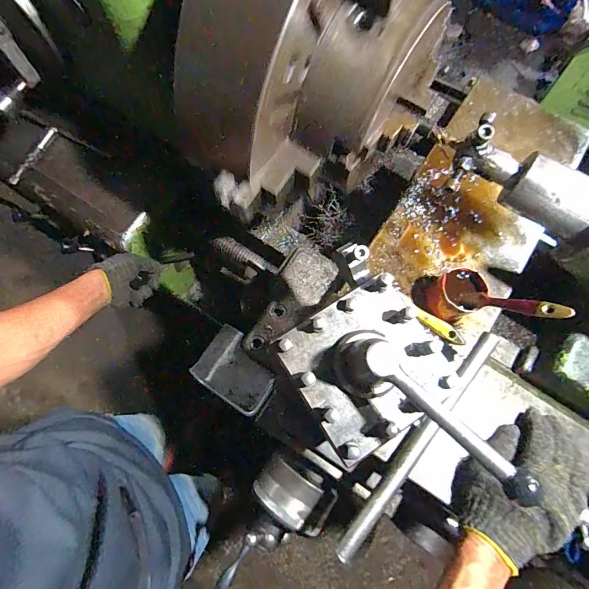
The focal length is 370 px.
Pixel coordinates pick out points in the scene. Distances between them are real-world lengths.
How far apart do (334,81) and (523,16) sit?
1.44 meters

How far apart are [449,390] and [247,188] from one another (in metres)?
0.30

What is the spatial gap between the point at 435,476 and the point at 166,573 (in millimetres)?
396

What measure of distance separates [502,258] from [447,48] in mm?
1222

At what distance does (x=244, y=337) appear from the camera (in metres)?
0.59

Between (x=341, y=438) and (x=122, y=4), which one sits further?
(x=122, y=4)

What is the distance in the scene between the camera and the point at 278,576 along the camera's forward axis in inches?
47.52

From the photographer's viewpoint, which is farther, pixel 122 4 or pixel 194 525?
pixel 194 525

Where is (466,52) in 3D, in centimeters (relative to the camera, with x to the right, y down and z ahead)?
(65.3, -92.2, 140.2)

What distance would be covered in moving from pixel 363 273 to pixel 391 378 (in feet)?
0.49

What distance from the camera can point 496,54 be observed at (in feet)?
4.54

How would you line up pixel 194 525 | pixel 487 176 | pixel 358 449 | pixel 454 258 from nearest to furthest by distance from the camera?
pixel 358 449, pixel 487 176, pixel 454 258, pixel 194 525

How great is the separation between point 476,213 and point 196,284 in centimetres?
71.8

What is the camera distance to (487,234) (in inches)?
22.46

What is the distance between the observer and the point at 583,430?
54.1 centimetres

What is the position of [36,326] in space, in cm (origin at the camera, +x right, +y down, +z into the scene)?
(-32.9, 4.0, 47.1)

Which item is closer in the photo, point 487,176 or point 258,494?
point 487,176

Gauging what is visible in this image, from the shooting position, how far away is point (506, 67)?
1379 millimetres

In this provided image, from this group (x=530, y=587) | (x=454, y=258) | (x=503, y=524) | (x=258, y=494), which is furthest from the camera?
(x=530, y=587)

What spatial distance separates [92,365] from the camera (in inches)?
51.04

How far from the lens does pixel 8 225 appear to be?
144.7 centimetres

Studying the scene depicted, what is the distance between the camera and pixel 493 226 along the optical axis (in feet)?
1.88

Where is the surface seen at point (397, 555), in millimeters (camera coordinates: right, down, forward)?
(350, 882, 1248)
